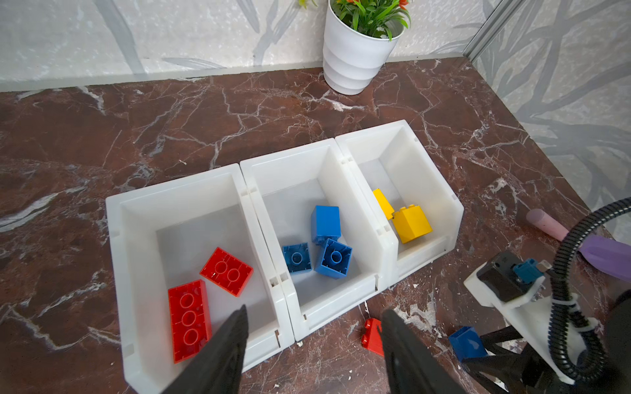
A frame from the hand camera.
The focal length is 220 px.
Prompt: If the red lego located at (226,271) were turned to face away from the yellow lego located at (410,222), which way would it face in the image, right or left?
Response: left

Prompt: A tool is carried from the yellow lego located at (410,222) straight over to the red lego located at (226,271). Does it head right or left in the picture?
Response: left

